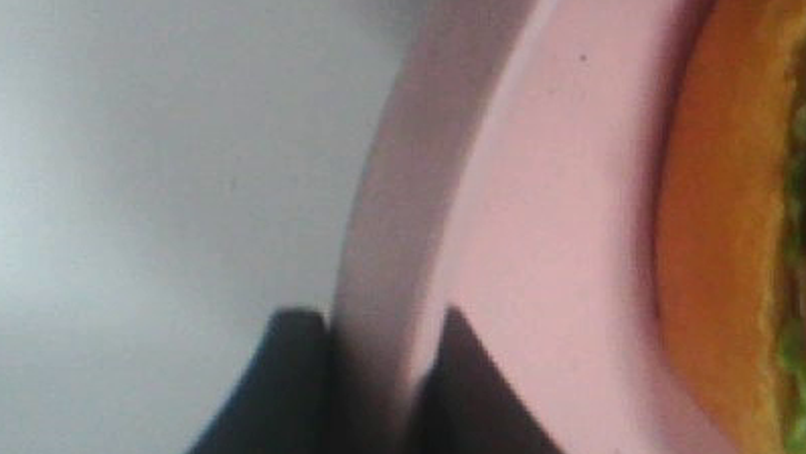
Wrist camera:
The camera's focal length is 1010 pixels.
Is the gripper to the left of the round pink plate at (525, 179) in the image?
yes
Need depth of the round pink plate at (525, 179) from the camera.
14.1 centimeters
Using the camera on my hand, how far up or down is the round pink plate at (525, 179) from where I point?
up: 1.4 centimeters
